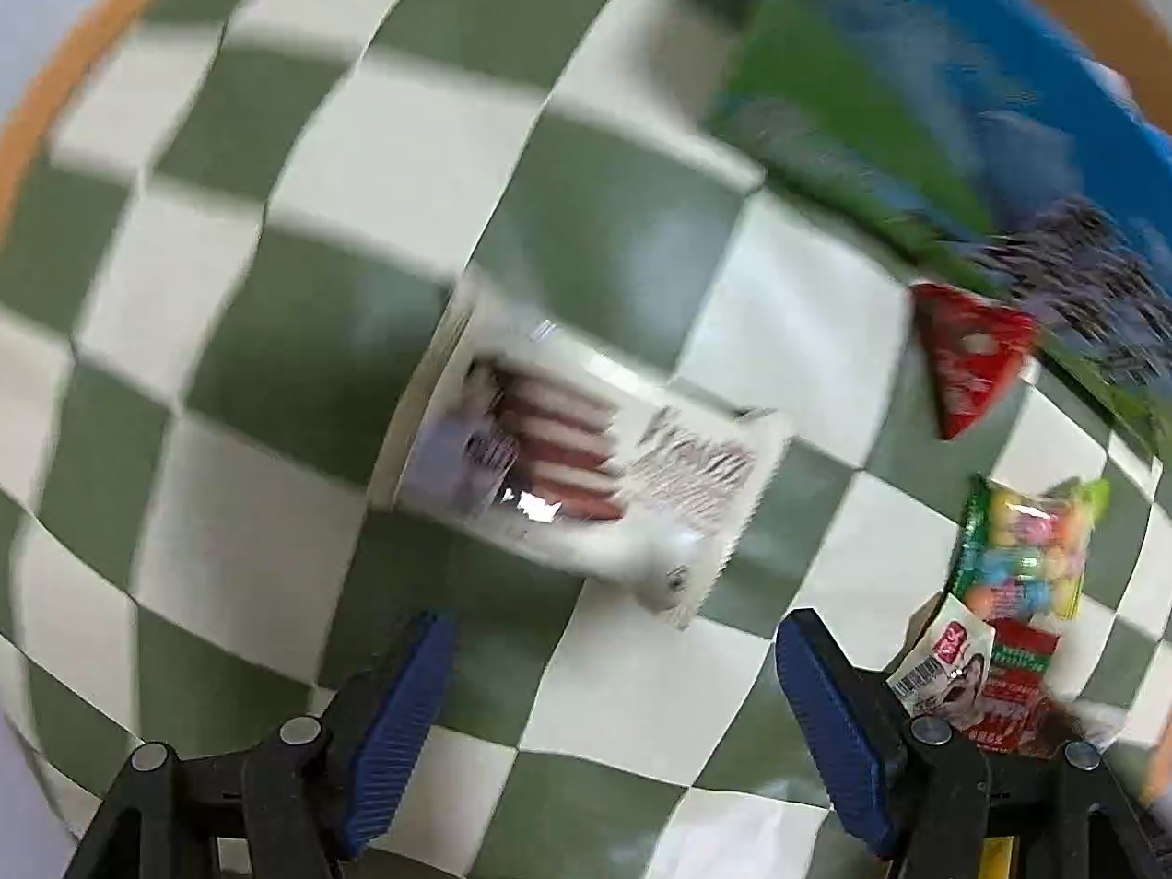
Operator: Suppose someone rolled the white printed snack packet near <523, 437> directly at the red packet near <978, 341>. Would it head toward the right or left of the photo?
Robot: Right
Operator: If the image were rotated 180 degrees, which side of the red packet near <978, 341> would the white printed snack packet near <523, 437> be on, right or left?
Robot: Right
